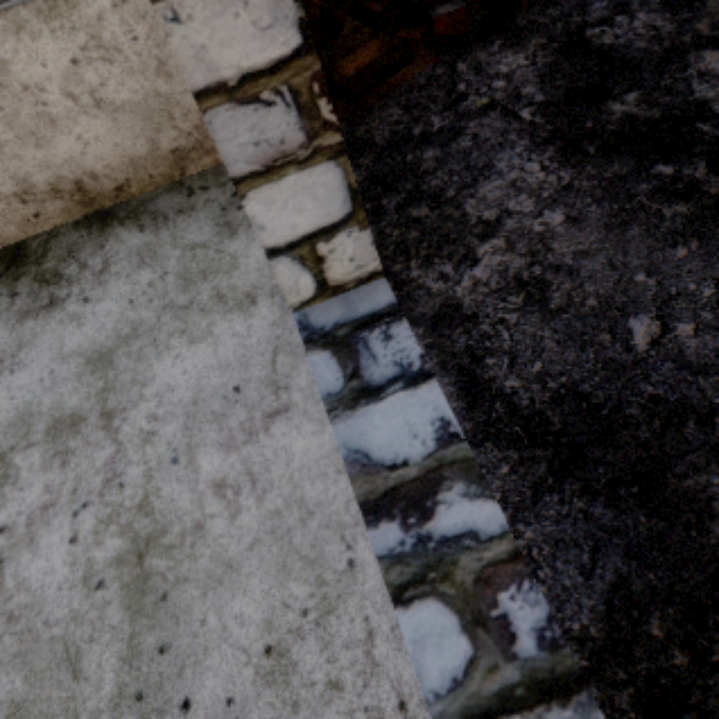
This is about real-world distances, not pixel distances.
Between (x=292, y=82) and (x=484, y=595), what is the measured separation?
121 centimetres

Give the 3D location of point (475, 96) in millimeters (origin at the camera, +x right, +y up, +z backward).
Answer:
(443, 1011, -2638)

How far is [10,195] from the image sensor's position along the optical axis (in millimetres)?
2608

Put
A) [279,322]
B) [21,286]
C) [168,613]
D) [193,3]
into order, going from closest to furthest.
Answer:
[193,3]
[168,613]
[279,322]
[21,286]

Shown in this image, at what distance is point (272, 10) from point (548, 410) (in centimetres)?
114

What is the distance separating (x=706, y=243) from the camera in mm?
1992

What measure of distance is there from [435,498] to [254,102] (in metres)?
1.02

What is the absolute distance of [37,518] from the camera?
78.2 inches

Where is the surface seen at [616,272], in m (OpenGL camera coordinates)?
(0.72, 0.25, -2.00)

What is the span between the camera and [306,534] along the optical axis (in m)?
1.78

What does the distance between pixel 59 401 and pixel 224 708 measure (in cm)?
106

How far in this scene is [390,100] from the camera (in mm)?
2747

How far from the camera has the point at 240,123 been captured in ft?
5.46

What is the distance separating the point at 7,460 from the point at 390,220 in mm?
1346

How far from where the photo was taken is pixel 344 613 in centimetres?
165

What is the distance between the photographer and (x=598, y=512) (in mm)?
1639

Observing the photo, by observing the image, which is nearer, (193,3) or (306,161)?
(193,3)

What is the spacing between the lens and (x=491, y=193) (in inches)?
90.8

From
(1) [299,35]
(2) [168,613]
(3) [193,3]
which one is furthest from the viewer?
(2) [168,613]

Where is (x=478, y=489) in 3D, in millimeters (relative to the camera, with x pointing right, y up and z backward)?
(276, -289, -1734)

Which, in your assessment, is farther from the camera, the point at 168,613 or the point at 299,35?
the point at 168,613

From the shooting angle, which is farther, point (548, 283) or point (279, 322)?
point (279, 322)

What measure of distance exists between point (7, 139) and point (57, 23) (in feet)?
1.52
